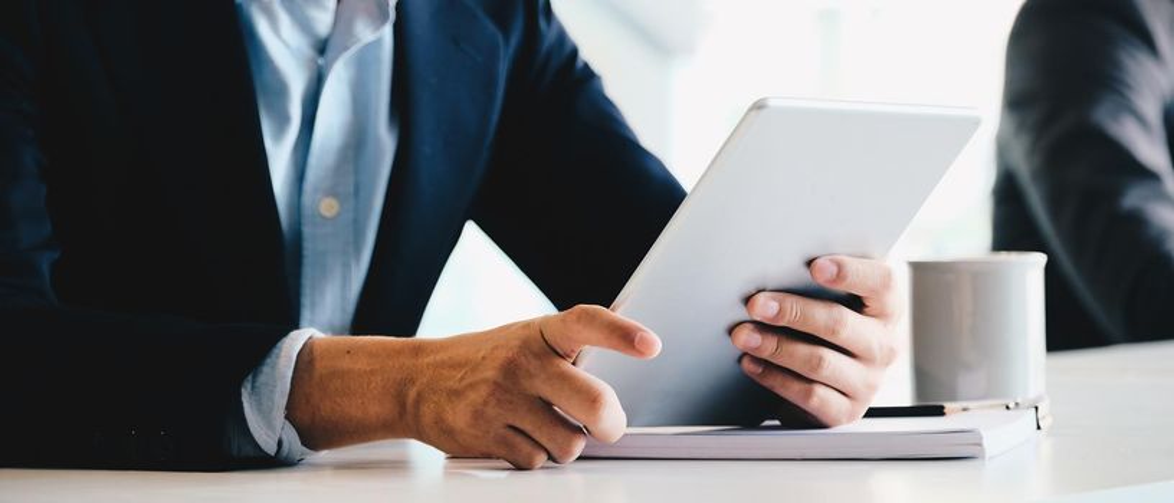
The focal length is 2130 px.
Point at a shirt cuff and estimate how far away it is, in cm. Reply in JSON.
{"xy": [275, 400], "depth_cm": 110.0}
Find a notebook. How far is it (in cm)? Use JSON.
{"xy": [833, 440], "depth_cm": 109.1}
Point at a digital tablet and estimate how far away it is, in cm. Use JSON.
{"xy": [770, 242], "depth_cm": 110.3}
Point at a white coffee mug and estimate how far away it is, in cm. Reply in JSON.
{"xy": [979, 328], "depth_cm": 130.4}
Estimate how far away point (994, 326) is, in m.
1.303
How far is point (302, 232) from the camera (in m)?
1.460
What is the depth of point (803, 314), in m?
1.138
